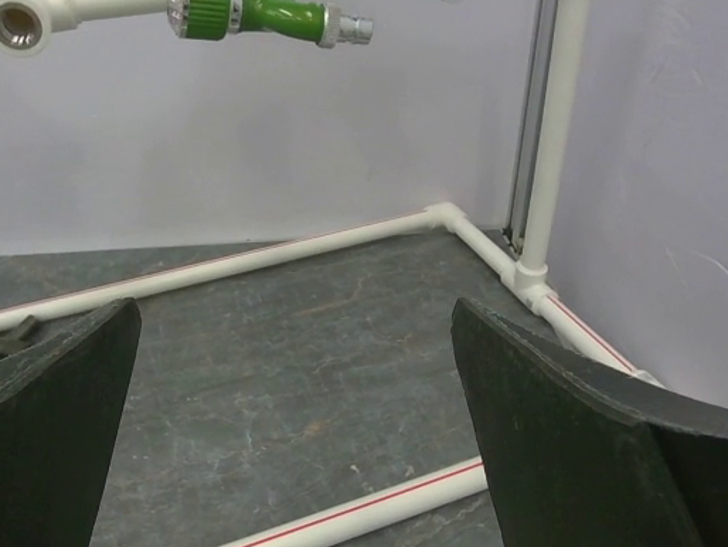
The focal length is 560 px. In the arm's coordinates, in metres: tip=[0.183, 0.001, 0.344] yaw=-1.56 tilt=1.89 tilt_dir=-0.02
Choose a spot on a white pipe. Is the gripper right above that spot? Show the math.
White pipe: pixel (305, 536)
Spot straight below the gripper: below the picture
Error right in the picture ≈ -0.022 m
Error up in the picture ≈ 0.120 m
Picture right, in the arm's axes = (cos(yaw), sin(yaw)) = (cos(-1.56), sin(-1.56)) = (0.011, -1.000)
Picture up, in the arm's axes = (-sin(yaw), cos(yaw)) = (1.000, 0.011)
Move = error right × picture right + error up × picture up = -0.022 × (0.011, -1.000) + 0.120 × (1.000, 0.011) = (0.120, 0.023) m
New position = tip + move = (0.183, 0.001) + (0.120, 0.023) = (0.303, 0.024) m
Length of the move = √(0.120² + 0.023²) = 0.122 m
Lined up (within 0.02 m)? 0.122 ≥ 0.02, so no
